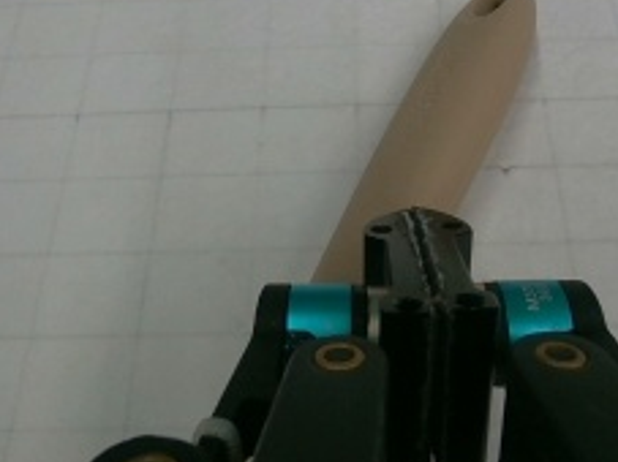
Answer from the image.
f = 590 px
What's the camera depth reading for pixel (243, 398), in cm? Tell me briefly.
6.8 centimetres, roughly.

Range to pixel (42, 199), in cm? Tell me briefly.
Roughly 14.7 centimetres from the viewpoint.

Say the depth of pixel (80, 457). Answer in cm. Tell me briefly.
Its depth is about 12.0 centimetres.

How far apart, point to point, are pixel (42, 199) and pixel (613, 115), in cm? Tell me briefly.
I'd say 14.0 centimetres.

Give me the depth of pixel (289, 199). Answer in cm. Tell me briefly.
It's about 13.9 centimetres away.

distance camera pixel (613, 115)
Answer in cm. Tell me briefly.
It's 14.0 centimetres away.

